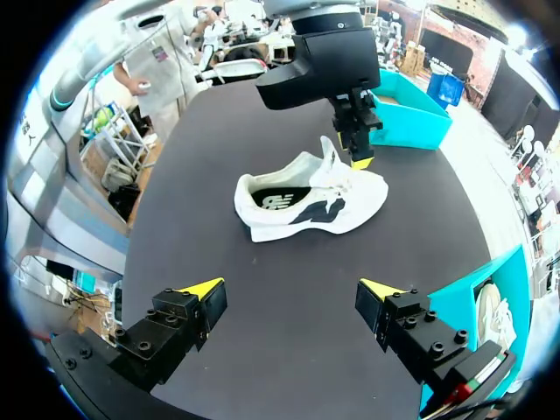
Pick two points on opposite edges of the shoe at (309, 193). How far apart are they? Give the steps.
Real size ≈ 14.2 cm
Endpoints: (293, 160), (328, 232)
Size in the image = √((328 - 293)² + (232 - 160)²) = 80 px
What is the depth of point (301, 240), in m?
0.34
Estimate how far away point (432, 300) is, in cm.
22.2
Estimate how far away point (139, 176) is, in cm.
147.9
